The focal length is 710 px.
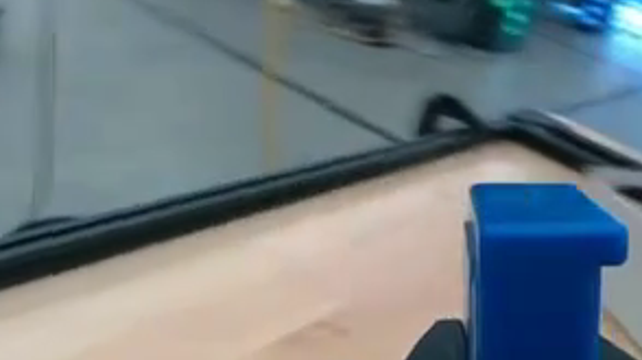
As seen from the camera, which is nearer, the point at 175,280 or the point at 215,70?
the point at 175,280

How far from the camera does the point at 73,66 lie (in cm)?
313.3

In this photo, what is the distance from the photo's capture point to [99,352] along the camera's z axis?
0.378m

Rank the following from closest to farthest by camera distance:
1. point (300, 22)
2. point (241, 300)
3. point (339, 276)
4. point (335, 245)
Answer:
point (241, 300)
point (339, 276)
point (335, 245)
point (300, 22)

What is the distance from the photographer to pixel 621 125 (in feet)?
13.094

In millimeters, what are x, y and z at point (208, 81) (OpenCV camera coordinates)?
(-484, -435, 3329)

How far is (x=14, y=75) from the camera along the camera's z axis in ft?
9.590

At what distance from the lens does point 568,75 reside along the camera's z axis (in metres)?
4.899

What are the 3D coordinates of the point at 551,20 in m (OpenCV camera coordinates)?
(1.649, -1.146, 4.941)

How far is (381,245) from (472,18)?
15.344 ft

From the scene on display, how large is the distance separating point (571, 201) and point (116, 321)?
350mm

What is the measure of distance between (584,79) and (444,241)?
4.680 metres

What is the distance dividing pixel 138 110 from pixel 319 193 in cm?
238.2

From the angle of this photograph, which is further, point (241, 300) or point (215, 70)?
point (215, 70)

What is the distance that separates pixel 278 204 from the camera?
21.90 inches

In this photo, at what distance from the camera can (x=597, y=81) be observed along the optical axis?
4768 mm

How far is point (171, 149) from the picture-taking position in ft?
8.570

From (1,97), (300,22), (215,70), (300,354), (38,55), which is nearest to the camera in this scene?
(300,354)

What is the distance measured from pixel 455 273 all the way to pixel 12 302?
28.4 cm

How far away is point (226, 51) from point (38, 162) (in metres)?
1.625

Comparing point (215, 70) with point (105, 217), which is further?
point (215, 70)

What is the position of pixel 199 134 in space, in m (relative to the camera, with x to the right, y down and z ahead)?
(-0.438, -0.167, 2.780)

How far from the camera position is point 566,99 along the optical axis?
14.331 feet
